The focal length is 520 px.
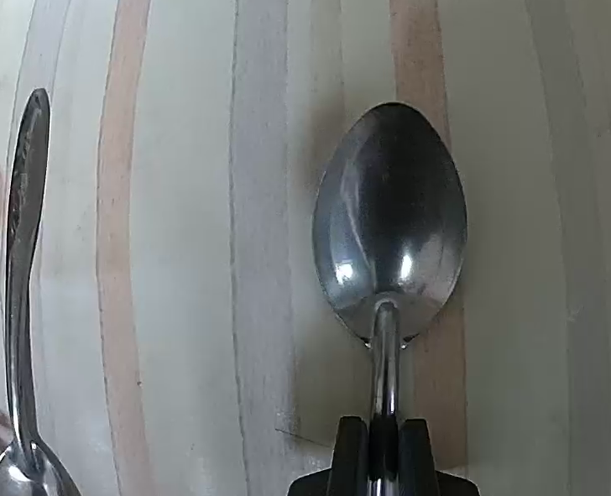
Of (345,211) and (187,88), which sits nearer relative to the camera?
(345,211)

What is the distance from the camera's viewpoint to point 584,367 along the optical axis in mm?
128

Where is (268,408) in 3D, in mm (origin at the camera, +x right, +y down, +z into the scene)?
(-11, 45, 141)

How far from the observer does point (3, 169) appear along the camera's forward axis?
6.34 inches

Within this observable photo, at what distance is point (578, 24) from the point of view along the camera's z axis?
0.14m

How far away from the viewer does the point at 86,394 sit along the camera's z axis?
148 millimetres

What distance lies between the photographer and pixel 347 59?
0.482 feet

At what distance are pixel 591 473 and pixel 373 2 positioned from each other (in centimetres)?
15.8

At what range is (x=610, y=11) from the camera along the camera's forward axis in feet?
0.44

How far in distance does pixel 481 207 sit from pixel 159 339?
0.10 meters

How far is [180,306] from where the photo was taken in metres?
0.15

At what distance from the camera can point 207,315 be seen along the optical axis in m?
0.15

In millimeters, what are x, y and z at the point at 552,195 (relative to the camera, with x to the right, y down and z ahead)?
(68, -16, 133)

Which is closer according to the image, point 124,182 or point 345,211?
point 345,211

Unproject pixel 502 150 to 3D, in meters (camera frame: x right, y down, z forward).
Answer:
(0.054, -0.028, 0.136)

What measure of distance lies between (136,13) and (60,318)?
0.336 feet

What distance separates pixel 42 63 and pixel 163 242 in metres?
0.09

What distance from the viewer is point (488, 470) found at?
12.8 centimetres

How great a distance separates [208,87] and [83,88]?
0.05 meters

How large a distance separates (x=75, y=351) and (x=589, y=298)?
15.4cm

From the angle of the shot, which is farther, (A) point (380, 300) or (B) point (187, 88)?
(B) point (187, 88)
